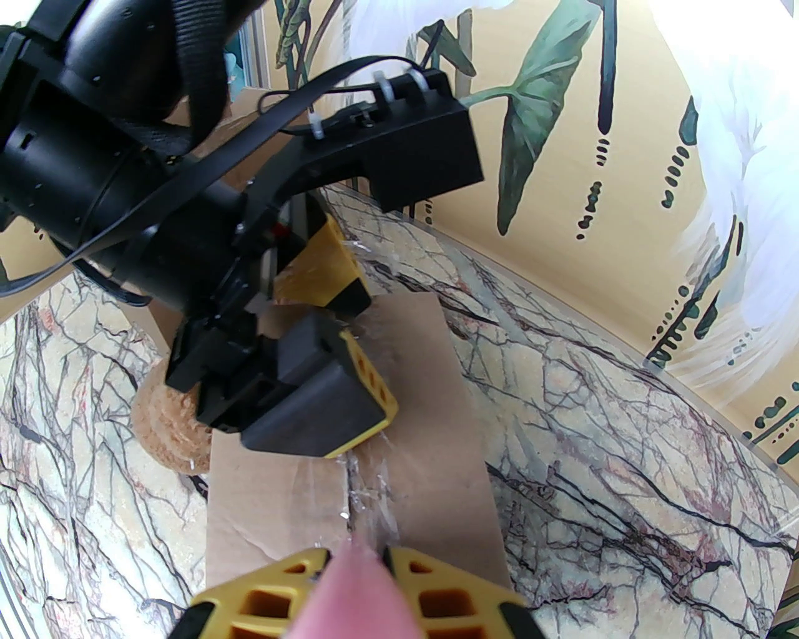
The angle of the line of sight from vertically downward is 43 deg.
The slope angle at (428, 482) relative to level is 1 deg.
